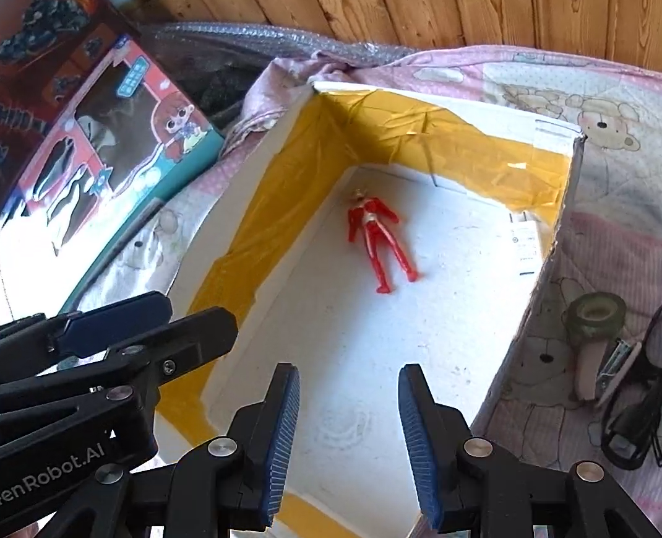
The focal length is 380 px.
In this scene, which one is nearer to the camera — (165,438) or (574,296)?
(165,438)

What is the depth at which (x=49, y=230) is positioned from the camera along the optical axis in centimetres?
47.4

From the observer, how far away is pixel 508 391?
254mm

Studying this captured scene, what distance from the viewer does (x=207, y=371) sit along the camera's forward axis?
0.330 metres

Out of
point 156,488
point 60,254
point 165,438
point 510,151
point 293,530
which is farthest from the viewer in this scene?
point 60,254

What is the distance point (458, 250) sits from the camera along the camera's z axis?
12.53 inches

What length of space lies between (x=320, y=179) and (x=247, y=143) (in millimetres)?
158

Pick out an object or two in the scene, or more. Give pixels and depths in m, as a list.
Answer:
- white charger (524, 243): 0.276 m
- white foam box (249, 187): 0.300 m
- stapler (611, 364): 0.213 m
- tape roll (596, 314): 0.232 m

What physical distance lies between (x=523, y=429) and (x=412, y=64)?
453 millimetres

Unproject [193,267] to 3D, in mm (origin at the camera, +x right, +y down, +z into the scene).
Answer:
(-107, -2, 284)

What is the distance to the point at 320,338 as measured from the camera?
1.087 feet

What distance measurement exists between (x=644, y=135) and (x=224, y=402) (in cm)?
51.2

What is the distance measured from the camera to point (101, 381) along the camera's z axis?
0.088 m

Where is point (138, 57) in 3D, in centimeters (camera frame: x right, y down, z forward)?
(-28.5, -31.2, 44.9)

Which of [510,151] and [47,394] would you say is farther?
[510,151]

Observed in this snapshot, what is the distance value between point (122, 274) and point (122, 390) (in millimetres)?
419

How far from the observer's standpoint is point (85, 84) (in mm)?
474

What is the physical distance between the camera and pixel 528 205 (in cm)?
28.8
